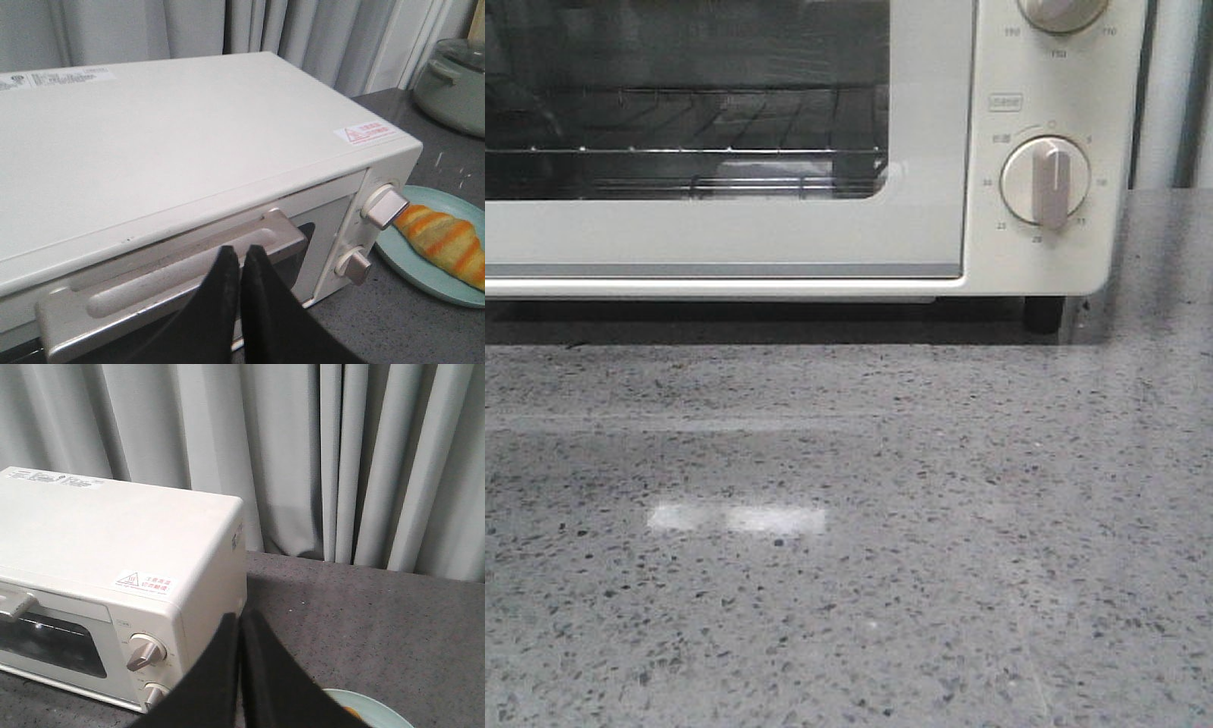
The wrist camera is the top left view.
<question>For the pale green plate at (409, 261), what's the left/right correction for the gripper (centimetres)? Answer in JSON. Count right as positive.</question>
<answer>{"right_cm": 20.3}</answer>
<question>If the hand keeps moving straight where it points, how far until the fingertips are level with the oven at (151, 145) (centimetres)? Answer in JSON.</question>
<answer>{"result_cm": 13.0}</answer>
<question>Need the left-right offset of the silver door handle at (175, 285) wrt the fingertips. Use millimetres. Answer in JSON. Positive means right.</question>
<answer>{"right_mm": -30}</answer>
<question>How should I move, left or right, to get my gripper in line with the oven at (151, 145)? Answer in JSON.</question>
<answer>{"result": "left"}</answer>
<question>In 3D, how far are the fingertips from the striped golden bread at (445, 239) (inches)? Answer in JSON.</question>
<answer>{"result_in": 16.0}</answer>
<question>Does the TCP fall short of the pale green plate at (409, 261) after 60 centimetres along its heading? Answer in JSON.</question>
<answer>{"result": false}</answer>
